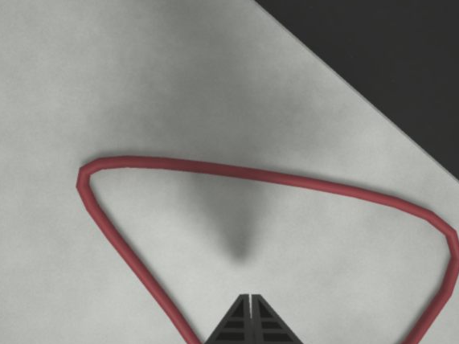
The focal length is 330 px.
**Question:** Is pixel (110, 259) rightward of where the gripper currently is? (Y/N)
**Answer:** N.

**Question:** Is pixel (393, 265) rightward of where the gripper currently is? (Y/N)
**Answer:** Y.

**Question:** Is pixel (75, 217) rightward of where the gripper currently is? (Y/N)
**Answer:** N.

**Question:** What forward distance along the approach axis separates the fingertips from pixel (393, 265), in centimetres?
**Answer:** 3.4 cm.

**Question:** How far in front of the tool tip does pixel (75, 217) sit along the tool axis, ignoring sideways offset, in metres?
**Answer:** 0.012 m.

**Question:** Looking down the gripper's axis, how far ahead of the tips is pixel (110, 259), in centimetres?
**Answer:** 1.4 cm.

